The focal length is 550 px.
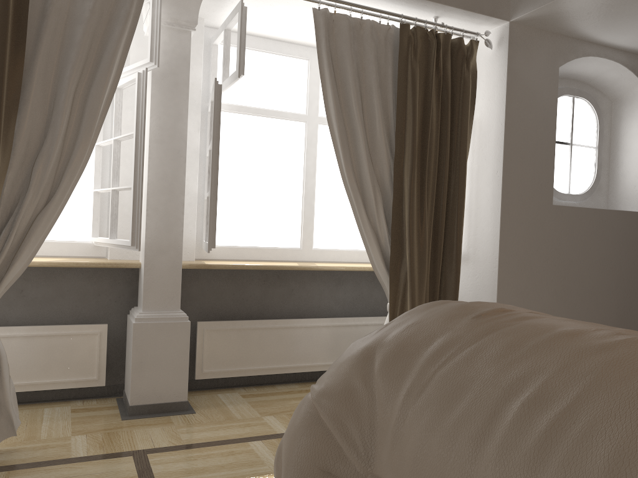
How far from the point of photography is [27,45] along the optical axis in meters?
2.38

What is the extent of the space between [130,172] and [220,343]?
1159 millimetres

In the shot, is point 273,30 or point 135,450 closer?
point 135,450

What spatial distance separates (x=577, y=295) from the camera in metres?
3.54

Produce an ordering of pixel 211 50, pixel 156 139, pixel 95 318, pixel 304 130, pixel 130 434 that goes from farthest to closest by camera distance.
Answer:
pixel 304 130
pixel 211 50
pixel 95 318
pixel 156 139
pixel 130 434

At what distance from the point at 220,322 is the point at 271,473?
1.26 metres

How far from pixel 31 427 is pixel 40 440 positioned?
0.65ft

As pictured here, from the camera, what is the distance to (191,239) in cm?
341

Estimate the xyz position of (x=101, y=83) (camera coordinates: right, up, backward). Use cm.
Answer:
(-98, 70, -250)

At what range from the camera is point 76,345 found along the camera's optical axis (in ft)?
10.0

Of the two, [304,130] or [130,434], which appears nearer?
[130,434]

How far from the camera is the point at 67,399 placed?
3.12 m

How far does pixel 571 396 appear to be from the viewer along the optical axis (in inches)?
22.7

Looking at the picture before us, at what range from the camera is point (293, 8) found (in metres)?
3.19

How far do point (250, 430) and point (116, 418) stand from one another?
71 centimetres

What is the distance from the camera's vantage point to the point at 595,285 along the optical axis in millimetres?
3604

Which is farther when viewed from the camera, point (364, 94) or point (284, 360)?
point (284, 360)

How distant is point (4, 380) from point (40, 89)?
1264 mm

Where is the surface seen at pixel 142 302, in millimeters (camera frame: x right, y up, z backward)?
(-944, -341, -2953)

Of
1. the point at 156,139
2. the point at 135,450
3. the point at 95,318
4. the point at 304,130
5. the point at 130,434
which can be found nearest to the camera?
the point at 135,450

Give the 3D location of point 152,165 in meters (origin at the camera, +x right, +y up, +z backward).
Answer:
(-0.89, 0.39, -2.96)

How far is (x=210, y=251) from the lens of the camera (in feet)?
11.7

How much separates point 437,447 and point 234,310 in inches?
117
